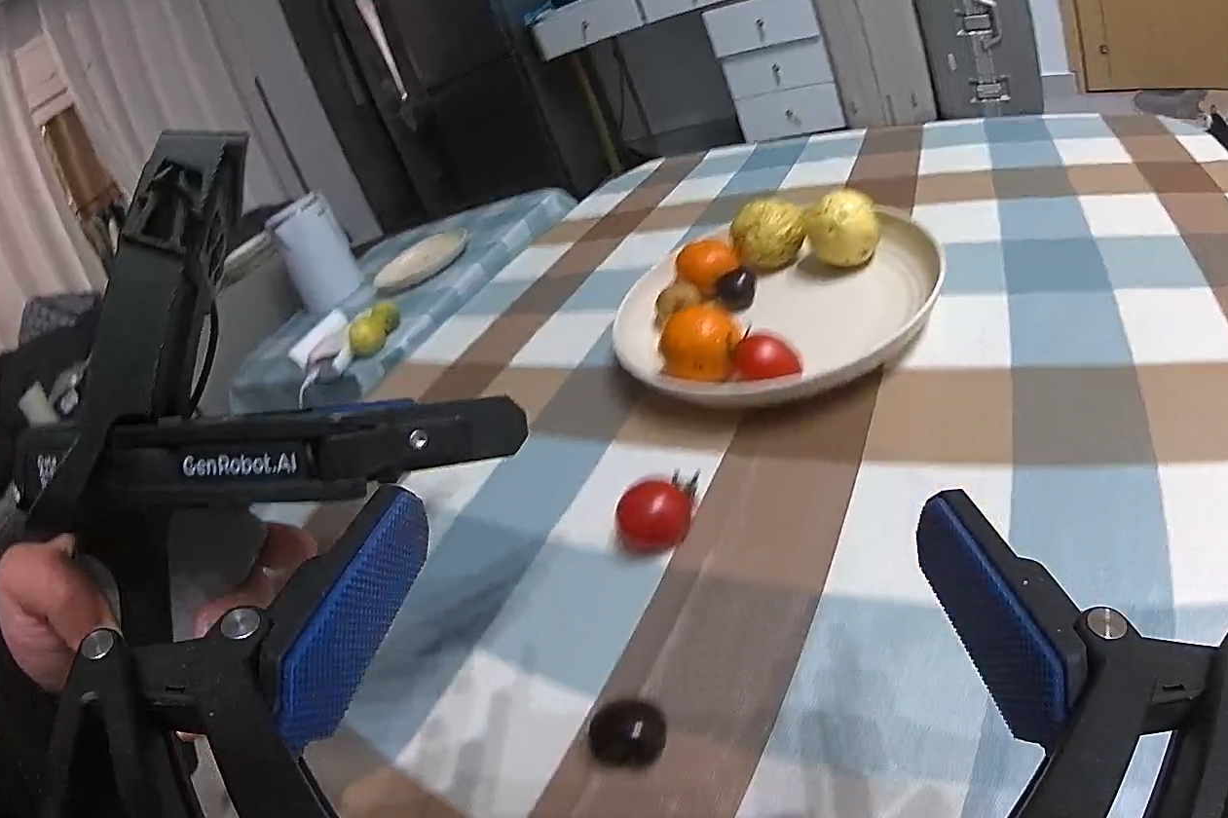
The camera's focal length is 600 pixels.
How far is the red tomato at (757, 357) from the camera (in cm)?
29.1
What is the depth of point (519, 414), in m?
0.186
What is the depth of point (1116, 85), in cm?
170.5
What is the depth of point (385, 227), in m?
2.934
